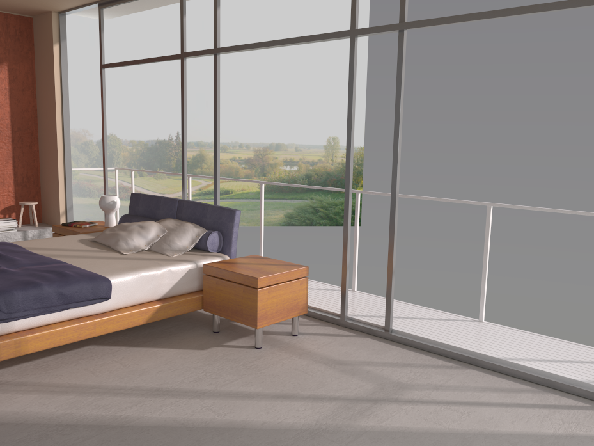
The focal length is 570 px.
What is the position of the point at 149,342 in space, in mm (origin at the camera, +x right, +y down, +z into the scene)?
(-1124, 914, 4343)

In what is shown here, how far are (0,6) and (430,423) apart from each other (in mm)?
7307

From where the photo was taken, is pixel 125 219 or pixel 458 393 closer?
pixel 458 393

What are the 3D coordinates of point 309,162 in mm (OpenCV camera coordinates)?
(574, -2690, 25382)

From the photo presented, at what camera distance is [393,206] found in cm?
439

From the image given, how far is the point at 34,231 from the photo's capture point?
768 centimetres

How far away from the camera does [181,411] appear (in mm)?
3266

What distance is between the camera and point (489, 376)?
151 inches

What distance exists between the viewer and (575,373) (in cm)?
373

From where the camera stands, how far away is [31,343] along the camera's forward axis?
3598 mm

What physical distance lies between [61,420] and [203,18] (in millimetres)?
23003

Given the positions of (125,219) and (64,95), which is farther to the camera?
(64,95)

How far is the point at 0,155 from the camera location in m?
7.80

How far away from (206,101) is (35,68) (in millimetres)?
16650

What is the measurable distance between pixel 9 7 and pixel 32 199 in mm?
2578

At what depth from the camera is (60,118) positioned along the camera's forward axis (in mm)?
7760

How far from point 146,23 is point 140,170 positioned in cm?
1772

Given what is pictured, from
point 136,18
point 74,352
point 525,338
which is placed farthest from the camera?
point 136,18

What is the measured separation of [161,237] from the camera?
5.01 metres

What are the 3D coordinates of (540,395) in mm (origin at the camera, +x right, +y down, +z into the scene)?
(1536, 1088, 3556)

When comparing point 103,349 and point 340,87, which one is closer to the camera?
point 103,349

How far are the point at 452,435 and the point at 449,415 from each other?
0.76 feet

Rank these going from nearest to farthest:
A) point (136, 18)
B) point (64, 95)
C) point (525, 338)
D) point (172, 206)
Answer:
1. point (525, 338)
2. point (172, 206)
3. point (64, 95)
4. point (136, 18)
